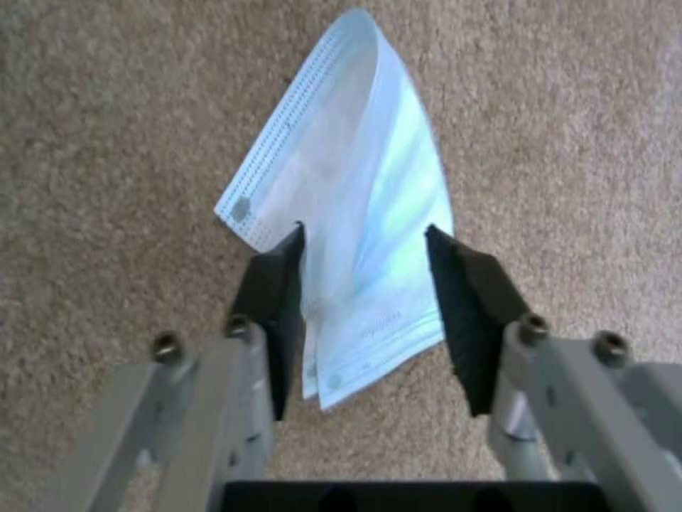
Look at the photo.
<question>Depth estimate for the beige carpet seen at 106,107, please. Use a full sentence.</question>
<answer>From where the picture was taken, the beige carpet seen at 106,107 is about 12.6cm away.</answer>
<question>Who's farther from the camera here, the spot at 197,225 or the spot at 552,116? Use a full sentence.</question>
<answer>Of the spot at 197,225 and the spot at 552,116, the one sitting further away is the spot at 552,116.</answer>
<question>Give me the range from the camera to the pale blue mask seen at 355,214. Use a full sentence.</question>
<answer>The distance from the camera to the pale blue mask seen at 355,214 is 15.7cm.</answer>
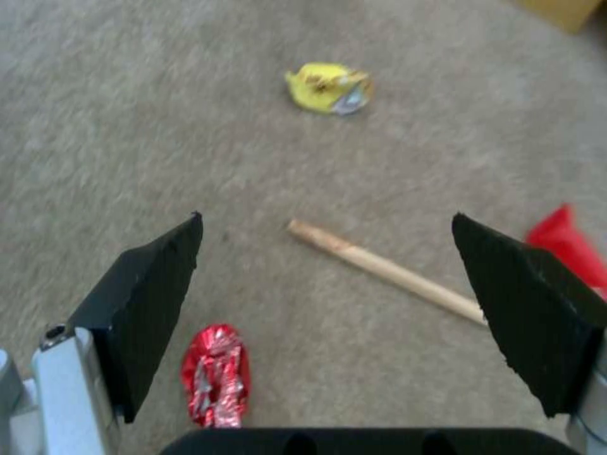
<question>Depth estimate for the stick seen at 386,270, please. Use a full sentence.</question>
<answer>From where the picture was taken, the stick seen at 386,270 is about 33.2cm away.</answer>
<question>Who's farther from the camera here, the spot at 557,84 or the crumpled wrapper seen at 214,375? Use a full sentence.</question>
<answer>Of the spot at 557,84 and the crumpled wrapper seen at 214,375, the one sitting further away is the spot at 557,84.</answer>
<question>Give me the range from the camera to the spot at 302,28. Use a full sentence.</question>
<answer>The distance from the camera to the spot at 302,28 is 45.2cm.</answer>
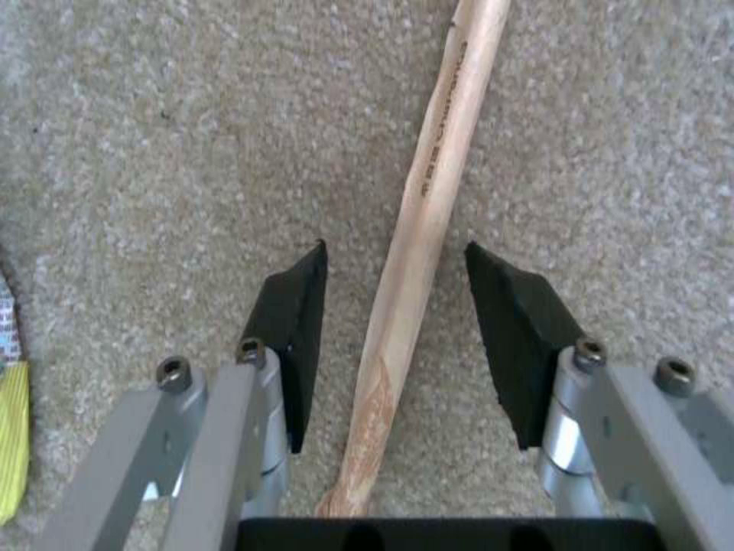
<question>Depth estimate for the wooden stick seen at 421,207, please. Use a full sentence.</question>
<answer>From where the picture was taken, the wooden stick seen at 421,207 is about 12.6cm away.</answer>
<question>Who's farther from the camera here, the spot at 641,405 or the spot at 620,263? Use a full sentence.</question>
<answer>Of the spot at 641,405 and the spot at 620,263, the one sitting further away is the spot at 620,263.</answer>
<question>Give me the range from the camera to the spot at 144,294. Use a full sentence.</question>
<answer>The distance from the camera to the spot at 144,294 is 14.2cm.</answer>
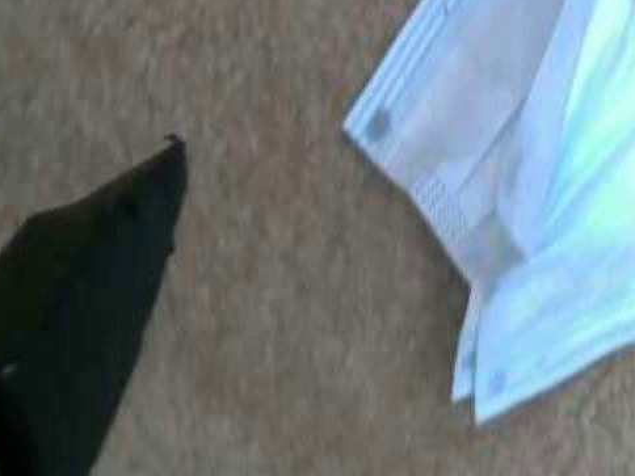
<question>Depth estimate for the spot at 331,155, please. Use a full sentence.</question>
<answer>From where the picture was taken, the spot at 331,155 is about 19.4cm away.</answer>
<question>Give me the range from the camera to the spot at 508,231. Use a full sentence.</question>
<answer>The distance from the camera to the spot at 508,231 is 18.4cm.</answer>
